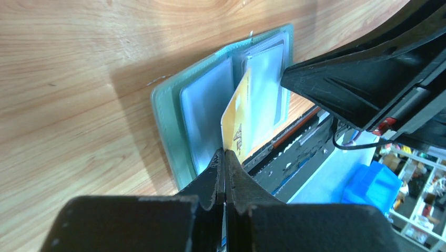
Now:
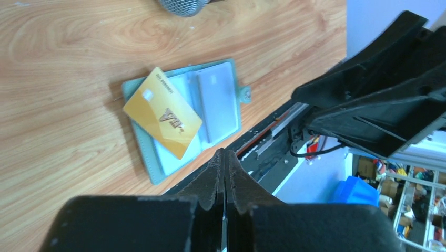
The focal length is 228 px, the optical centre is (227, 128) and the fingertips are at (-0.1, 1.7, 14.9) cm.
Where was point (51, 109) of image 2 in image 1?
[55, 102]
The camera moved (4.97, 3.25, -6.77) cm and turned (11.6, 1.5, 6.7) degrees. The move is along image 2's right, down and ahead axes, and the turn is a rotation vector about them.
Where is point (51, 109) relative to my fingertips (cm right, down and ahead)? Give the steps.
In image 1: (55, 102)
Lens distortion: small
Corrected for the turn = (55, 102) rotated by (-11.6, -1.5, -6.7) degrees = (45, 169)
Shift in y = 169 - 109 = 60 px
Pixels from centre = 169 - 128 = 41 px
Depth = (focal length · move down - pixels from centre · move ahead) / shift = (228 · 3.25 - 41 · (-6.77)) / 60 = (741 - (-277.57)) / 60 = 1018.57 / 60 = 17.0 cm
Right of the camera ≈ -13.3 cm
Down from the camera ≈ -1.4 cm
Offset = (right, down, depth) - fingertips = (-13.3, -1.4, 17.0) - (-0.1, 1.7, 14.9) = (-13.2, -3.1, 2.1) cm
Between the fingers? no
